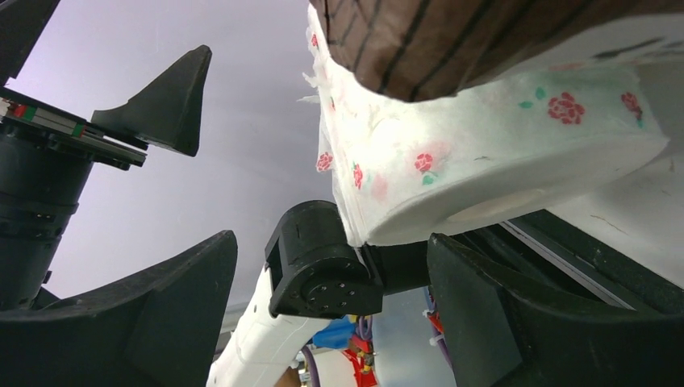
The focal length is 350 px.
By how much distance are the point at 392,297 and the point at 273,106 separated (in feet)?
1.10

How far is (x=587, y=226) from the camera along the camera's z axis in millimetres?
159

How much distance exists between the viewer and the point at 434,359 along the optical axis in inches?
15.31

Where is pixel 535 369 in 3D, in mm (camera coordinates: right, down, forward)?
(39, 35, 68)

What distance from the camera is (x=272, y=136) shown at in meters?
0.54

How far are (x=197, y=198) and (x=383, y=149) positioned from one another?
0.49 metres

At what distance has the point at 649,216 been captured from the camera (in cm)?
13.1

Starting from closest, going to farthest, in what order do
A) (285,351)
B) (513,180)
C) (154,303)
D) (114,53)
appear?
(154,303), (513,180), (285,351), (114,53)

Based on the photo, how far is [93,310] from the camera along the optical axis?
0.06 metres

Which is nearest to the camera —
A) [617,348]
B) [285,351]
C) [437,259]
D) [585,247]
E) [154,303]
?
[617,348]

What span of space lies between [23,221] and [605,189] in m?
0.30

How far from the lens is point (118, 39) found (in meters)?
0.44

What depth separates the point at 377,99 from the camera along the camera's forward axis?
0.388 ft

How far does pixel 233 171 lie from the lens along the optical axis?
543mm

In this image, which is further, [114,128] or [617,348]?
[114,128]

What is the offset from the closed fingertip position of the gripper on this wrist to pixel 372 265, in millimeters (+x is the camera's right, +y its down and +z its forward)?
(28, 38, 122)

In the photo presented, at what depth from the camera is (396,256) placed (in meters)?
0.28

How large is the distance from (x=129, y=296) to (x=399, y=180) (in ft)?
0.26

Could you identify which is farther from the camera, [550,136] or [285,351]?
[285,351]

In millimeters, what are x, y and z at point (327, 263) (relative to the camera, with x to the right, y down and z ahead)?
(-9, 49, 245)

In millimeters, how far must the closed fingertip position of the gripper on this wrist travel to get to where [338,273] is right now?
110

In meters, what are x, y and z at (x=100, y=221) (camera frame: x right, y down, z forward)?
(-0.362, 0.043, 0.525)

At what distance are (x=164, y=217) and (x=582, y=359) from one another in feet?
1.91

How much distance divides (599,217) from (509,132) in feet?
0.31

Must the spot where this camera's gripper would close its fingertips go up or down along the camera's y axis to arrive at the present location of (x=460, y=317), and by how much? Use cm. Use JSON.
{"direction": "down", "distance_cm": 2.1}

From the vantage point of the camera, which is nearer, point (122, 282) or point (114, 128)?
point (122, 282)

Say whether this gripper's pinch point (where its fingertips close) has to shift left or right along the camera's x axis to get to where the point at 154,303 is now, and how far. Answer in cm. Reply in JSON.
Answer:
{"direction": "left", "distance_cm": 4.0}
